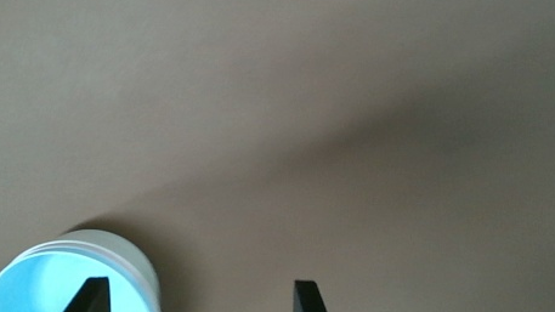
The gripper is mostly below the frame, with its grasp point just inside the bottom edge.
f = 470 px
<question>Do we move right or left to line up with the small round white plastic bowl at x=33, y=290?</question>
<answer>Left.</answer>
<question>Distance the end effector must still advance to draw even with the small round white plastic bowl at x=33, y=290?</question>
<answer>Approximately 17.4 centimeters.</answer>
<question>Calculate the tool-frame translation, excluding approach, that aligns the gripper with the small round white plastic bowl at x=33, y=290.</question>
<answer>Left by 13.7 centimeters, then down by 8.0 centimeters.</answer>
